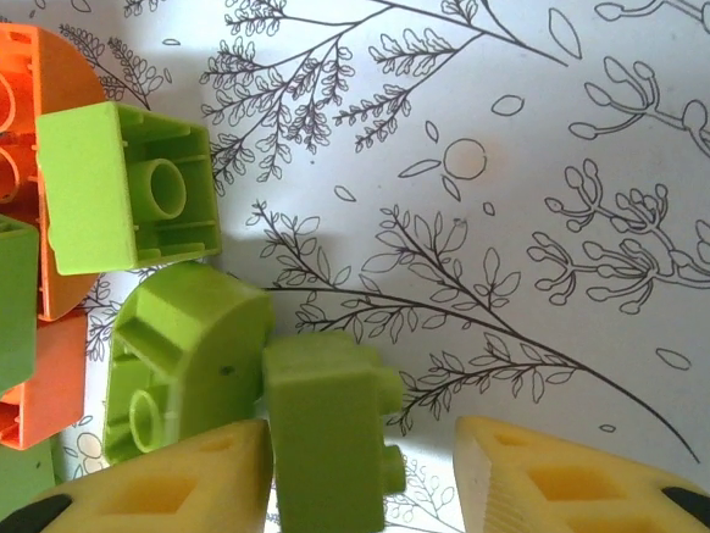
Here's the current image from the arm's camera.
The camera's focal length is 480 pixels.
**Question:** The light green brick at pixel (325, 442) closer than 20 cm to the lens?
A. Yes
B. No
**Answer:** A. Yes

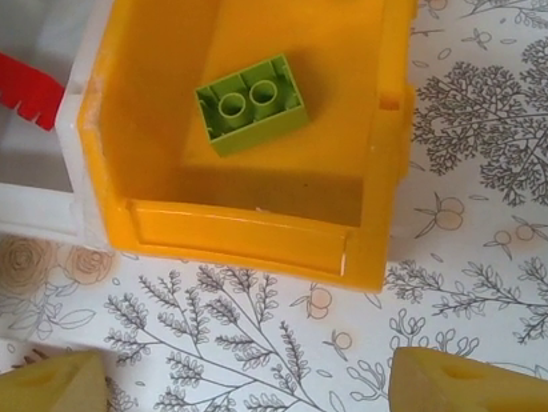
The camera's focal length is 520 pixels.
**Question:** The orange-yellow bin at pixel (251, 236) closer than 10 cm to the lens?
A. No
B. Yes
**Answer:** A. No

